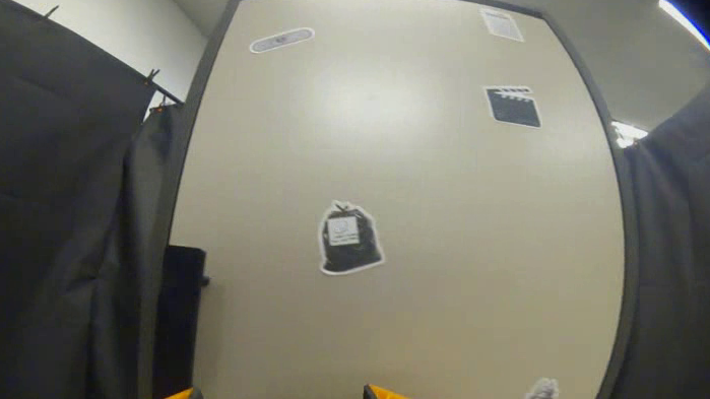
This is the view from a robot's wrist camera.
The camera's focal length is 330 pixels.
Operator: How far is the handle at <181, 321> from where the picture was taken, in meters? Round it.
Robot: approximately 0.17 meters
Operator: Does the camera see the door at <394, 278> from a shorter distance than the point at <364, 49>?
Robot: yes
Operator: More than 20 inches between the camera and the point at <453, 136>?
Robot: no
